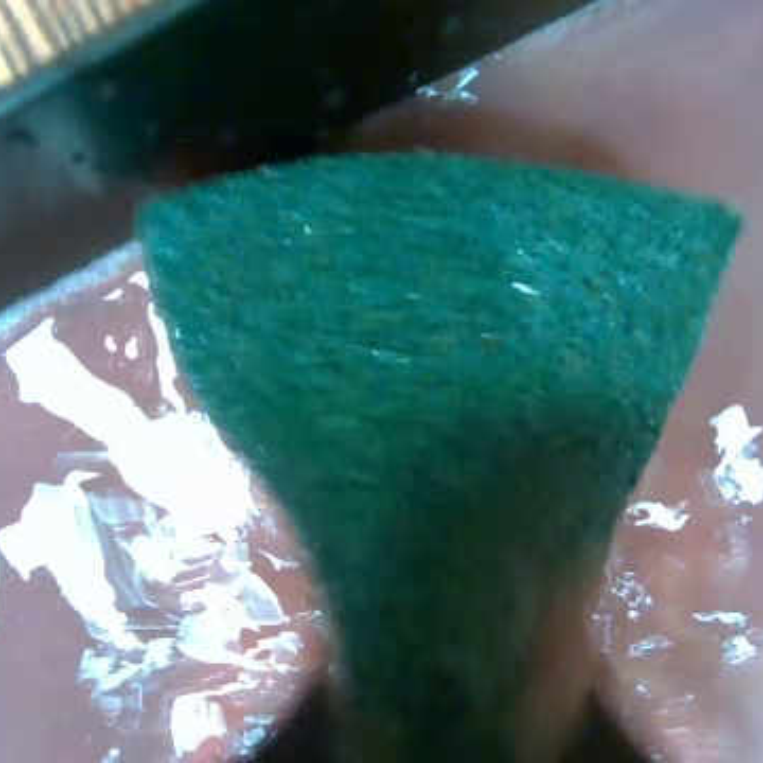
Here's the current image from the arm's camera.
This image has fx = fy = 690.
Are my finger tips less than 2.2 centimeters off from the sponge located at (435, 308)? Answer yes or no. No.
